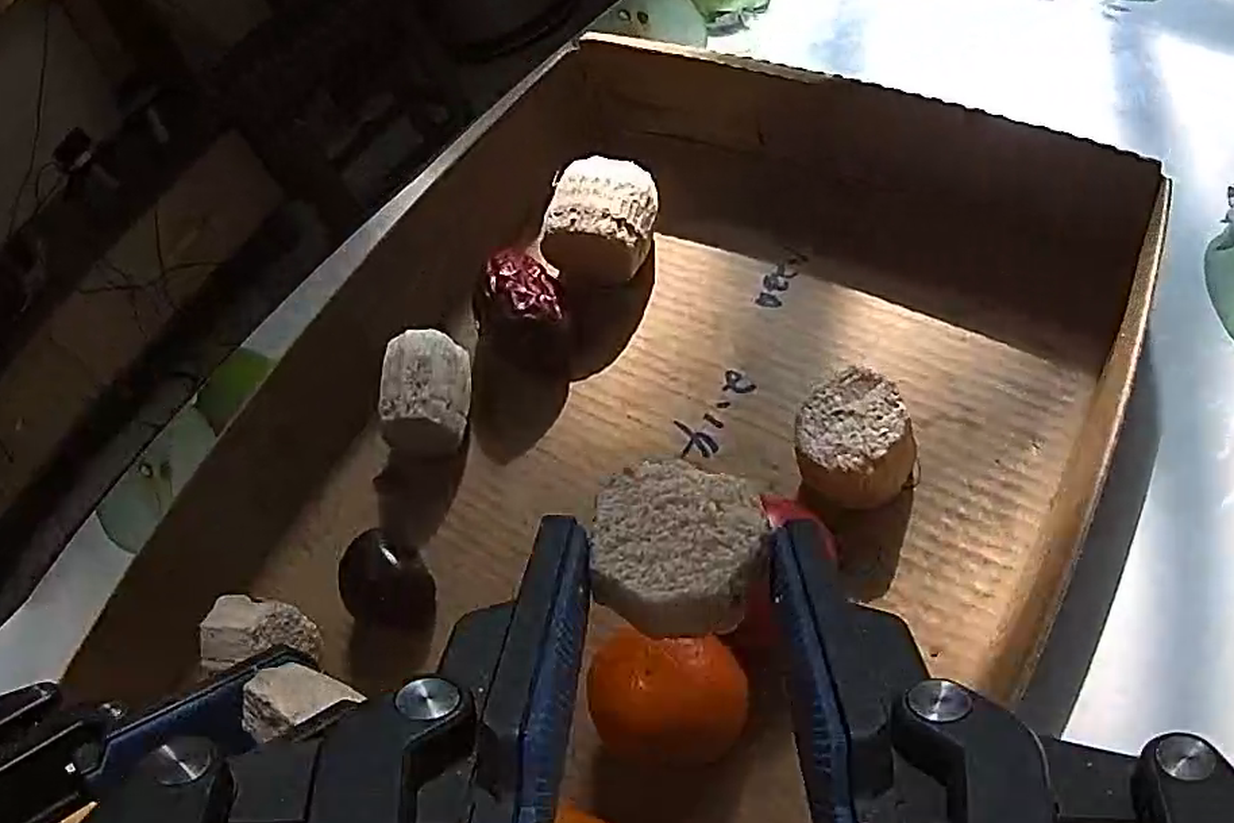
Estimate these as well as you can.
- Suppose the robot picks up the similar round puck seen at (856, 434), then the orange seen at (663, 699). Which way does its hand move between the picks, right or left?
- Left.
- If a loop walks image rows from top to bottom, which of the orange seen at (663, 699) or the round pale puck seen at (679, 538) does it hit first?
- The round pale puck.
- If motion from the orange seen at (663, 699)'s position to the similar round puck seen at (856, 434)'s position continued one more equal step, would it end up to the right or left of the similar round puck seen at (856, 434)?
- Right.
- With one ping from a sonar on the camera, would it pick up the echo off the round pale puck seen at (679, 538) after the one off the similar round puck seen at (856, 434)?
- No.
